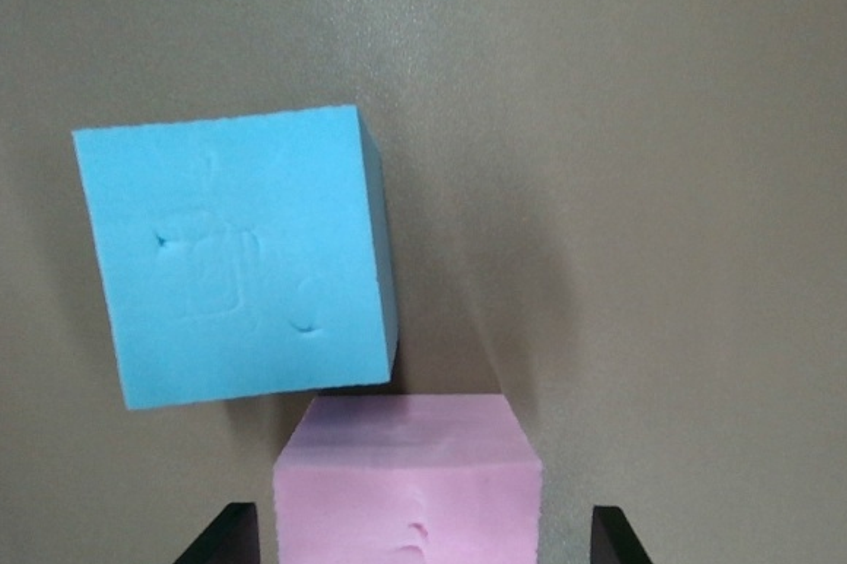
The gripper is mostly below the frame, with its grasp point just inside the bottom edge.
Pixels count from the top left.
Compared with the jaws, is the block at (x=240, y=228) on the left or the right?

left

